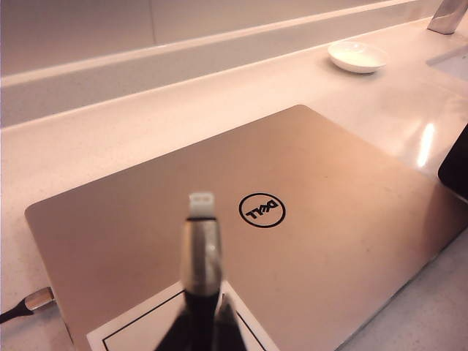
Query: How far is the closed laptop at column 292, row 249 beyond where the jaws currently end, along the gripper axis? Use inches. Number only.
Result: 5.2
Query: From the wrist camera view, is the closed laptop at column 292, row 249 on the gripper's left side? Reply YES or NO.
Result: NO
